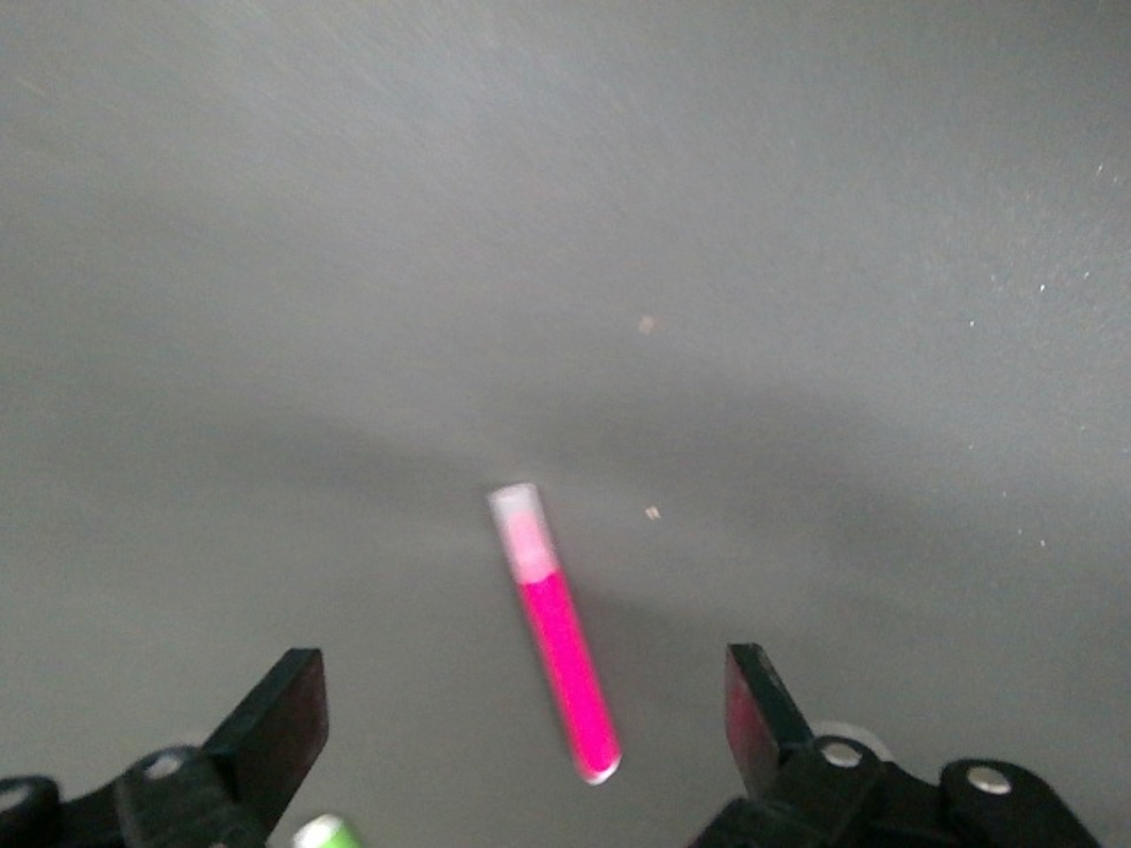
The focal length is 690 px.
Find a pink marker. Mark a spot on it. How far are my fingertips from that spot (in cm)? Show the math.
Where the fingertips would meet: pixel (528, 690), depth ≈ 16.4 cm
Pink marker: pixel (516, 507), depth ≈ 26.2 cm
Forward = object depth - fingertip depth = 26.2 - 16.4 = 9.8 cm
Right of the fingertips ≈ -1.0 cm
Down from the fingertips ≈ -3.3 cm
Total distance = √(forward² + right² + down²) = √(9.8² + (-1.0)² + (-3.3)²) = 10.4 cm
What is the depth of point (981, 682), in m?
0.277
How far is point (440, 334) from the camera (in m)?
0.250
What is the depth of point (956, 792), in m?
0.094
